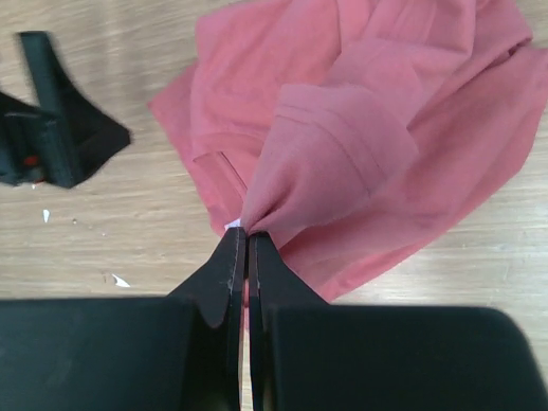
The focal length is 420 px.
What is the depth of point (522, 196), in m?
0.32
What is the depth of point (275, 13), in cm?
35.6
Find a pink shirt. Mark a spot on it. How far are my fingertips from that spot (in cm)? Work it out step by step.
Where the fingertips would meet: at (247, 236), depth ≈ 14.9 cm
Pink shirt: at (302, 146), depth ≈ 14.8 cm
Forward = object depth - fingertip depth = 14.8 - 14.9 = -0.1 cm
Right of the fingertips ≈ 1.9 cm
Down from the fingertips ≈ -3.2 cm
Distance = sqrt(forward^2 + right^2 + down^2) = sqrt((-0.1)^2 + 1.9^2 + (-3.2)^2) = 3.7 cm
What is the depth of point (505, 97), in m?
0.30
